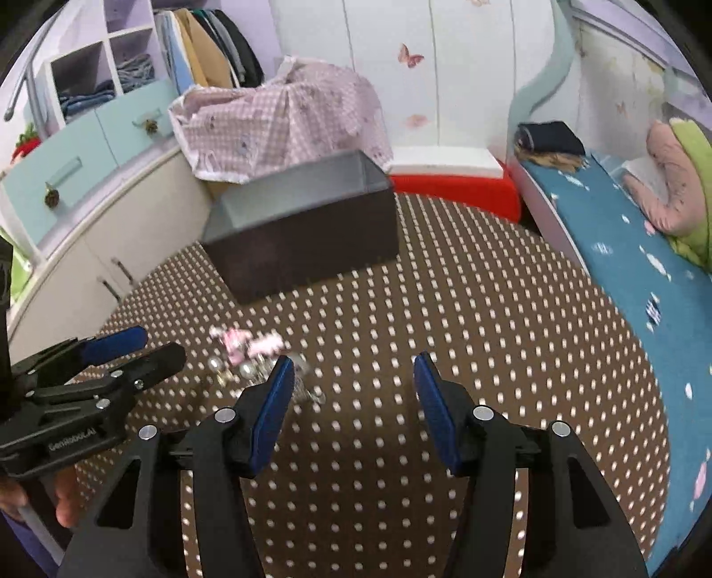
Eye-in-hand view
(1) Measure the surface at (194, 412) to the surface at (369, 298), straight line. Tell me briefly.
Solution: 153 mm
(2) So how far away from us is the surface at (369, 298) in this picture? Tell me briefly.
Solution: Somewhere near 202 mm.
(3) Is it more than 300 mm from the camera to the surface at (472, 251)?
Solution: No
